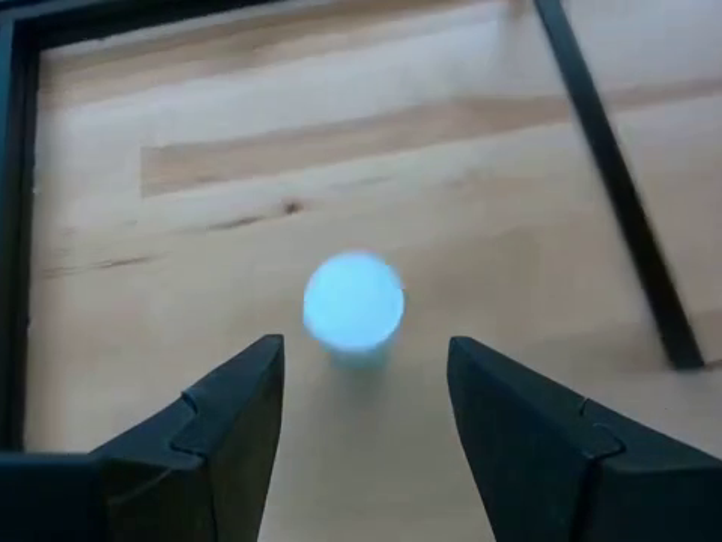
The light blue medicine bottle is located 34 mm from the end effector's fingertips.
